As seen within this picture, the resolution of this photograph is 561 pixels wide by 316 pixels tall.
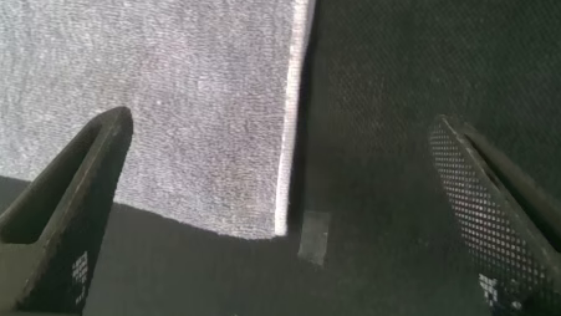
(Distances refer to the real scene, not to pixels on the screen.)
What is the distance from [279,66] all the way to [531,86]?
4.23 inches

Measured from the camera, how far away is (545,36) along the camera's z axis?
0.170m

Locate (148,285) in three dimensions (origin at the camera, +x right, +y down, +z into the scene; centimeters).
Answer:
(-8.3, 8.0, 24.9)

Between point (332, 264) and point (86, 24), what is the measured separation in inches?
6.98

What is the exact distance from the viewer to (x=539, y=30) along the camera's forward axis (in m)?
0.170

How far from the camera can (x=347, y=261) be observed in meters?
0.219

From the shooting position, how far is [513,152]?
0.187 meters

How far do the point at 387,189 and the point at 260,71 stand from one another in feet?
0.276

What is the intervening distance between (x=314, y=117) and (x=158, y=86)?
0.079 m

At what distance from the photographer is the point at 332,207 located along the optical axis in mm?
210

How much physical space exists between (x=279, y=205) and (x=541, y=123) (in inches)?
4.81

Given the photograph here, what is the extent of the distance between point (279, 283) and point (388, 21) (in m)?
0.148

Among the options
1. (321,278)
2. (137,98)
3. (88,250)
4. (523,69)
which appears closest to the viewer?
(88,250)

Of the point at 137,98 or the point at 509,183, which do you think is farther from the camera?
the point at 137,98

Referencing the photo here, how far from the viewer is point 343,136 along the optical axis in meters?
0.198

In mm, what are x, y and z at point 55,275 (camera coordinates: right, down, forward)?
(-44, 23, 75)

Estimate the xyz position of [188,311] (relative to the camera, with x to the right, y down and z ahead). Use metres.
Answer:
(-0.057, 0.095, 0.249)

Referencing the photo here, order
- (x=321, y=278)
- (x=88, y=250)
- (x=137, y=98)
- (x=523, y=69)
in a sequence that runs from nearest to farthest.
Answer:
1. (x=88, y=250)
2. (x=523, y=69)
3. (x=137, y=98)
4. (x=321, y=278)

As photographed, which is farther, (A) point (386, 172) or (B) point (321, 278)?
(B) point (321, 278)

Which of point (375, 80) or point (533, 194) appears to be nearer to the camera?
point (533, 194)

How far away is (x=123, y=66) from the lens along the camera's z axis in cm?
19.6

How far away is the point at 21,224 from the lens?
8.0 cm

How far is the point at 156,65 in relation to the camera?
19.4cm
